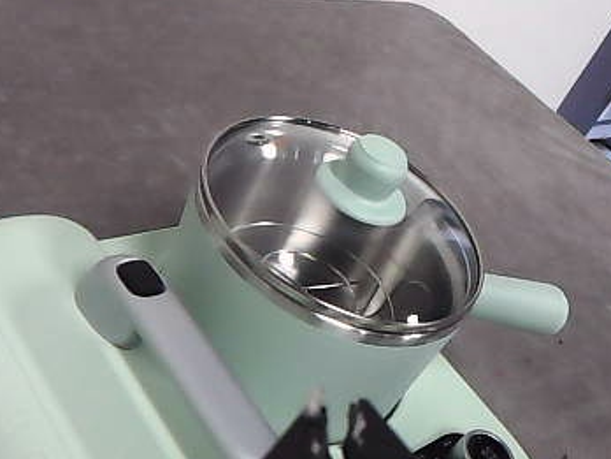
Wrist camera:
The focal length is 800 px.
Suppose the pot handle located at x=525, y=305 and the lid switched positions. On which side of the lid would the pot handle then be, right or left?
left
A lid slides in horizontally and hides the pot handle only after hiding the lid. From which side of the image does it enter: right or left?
left
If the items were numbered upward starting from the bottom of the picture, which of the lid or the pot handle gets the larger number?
the lid
